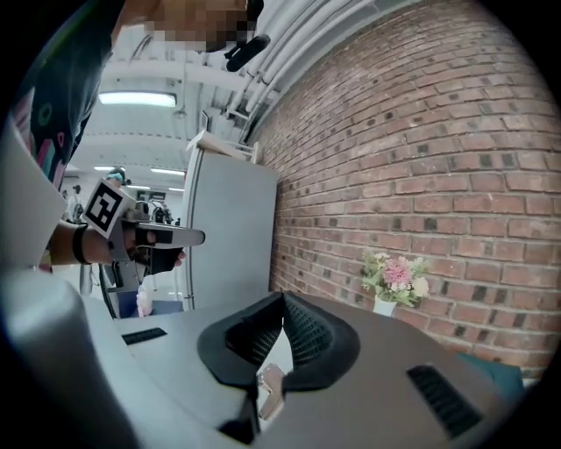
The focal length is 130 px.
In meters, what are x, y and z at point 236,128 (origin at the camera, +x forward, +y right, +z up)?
(1.814, -0.772, 1.597)

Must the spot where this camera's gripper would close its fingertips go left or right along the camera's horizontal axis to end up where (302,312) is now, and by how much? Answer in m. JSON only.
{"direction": "right", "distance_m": 0.020}

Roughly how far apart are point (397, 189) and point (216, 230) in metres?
0.85

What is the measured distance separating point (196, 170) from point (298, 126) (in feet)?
2.55

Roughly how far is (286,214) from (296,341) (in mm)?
841

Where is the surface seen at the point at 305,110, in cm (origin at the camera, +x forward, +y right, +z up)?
(80.0, 16.5, 86.0)

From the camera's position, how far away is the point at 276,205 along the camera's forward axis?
103.6 centimetres

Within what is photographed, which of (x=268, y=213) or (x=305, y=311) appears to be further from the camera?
(x=268, y=213)

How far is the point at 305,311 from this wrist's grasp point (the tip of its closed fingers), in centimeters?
3.5

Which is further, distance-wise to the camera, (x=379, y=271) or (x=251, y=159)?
(x=251, y=159)

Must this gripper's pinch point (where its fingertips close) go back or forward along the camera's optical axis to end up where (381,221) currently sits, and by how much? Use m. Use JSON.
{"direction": "forward", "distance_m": 0.297}

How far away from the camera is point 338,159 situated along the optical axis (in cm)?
56.9

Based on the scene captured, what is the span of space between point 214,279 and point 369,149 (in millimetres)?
1019

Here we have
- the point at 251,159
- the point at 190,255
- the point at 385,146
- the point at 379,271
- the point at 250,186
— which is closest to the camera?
the point at 379,271

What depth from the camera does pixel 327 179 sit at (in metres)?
0.63

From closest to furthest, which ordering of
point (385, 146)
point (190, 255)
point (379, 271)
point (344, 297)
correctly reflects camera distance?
point (379, 271), point (385, 146), point (344, 297), point (190, 255)

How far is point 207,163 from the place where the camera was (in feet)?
2.13

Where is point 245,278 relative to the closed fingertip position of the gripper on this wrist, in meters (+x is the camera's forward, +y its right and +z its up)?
(0.709, -0.239, -0.292)

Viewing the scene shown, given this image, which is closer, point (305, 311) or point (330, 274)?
point (305, 311)

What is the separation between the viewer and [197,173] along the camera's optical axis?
625 millimetres

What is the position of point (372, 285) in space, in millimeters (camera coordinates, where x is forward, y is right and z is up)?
(297, 240, -160)

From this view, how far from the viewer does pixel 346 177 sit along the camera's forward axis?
53.2 cm

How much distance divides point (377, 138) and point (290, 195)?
0.59m

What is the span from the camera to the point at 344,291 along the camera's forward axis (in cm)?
49.5

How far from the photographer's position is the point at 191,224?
0.63 m

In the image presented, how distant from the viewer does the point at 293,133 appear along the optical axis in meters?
0.92

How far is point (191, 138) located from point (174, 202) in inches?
68.39
